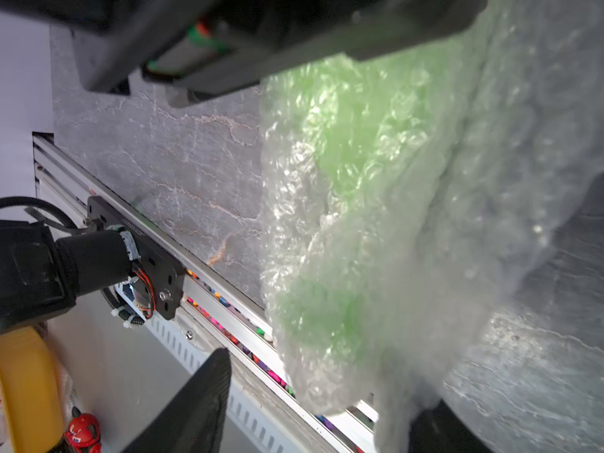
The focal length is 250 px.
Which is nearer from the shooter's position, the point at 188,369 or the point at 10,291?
the point at 10,291

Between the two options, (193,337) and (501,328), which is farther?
(193,337)

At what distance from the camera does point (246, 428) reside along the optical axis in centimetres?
26.3

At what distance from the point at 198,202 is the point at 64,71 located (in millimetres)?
301

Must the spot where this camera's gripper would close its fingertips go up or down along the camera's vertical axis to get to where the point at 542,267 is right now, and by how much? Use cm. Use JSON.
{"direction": "up", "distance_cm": 3.0}

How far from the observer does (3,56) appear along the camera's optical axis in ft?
1.168

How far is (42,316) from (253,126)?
0.251 m

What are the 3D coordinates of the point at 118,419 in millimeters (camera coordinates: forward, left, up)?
(432, 305, -299)

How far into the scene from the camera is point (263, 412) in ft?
0.813

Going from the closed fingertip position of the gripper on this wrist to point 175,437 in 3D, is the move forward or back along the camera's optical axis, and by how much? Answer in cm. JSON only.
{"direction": "back", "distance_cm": 3.6}

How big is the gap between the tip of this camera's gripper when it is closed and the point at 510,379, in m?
0.123

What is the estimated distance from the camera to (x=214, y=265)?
24.6cm

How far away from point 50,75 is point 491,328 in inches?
24.36

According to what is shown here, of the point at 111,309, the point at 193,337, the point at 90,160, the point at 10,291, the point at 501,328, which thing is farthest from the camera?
the point at 111,309

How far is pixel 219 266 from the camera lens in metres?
0.244

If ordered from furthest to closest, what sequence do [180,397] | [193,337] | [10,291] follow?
[193,337] → [10,291] → [180,397]

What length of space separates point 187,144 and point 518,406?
0.297 metres

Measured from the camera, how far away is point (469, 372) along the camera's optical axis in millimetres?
149

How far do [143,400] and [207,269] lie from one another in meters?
0.260

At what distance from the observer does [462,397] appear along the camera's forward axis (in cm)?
15.3

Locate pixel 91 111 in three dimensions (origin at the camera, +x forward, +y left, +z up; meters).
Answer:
(0.323, 0.269, 0.137)

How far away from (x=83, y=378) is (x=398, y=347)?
63.5 cm

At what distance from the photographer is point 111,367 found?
0.413m

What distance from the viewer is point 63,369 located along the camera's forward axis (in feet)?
1.742

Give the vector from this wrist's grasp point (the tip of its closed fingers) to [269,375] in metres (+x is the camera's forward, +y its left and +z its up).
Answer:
(0.142, 0.032, -0.080)

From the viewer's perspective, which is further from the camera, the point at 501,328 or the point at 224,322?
the point at 224,322

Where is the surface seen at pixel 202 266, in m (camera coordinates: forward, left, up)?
(0.261, 0.102, -0.037)
